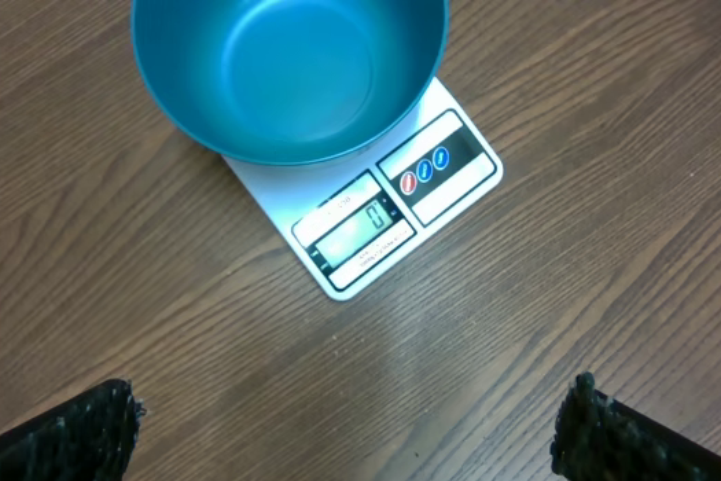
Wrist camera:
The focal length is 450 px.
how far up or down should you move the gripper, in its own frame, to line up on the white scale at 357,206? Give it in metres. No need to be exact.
0.04 m down.
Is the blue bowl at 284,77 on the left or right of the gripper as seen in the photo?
Left.
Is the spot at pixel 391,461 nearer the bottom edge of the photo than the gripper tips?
Yes.
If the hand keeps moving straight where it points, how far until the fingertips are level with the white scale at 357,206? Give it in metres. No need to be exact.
About 0.21 m.
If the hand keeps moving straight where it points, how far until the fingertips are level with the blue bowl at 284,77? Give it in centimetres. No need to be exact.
About 25 cm.
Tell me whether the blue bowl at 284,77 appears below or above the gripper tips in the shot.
Above.
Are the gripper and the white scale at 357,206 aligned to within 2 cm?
No.
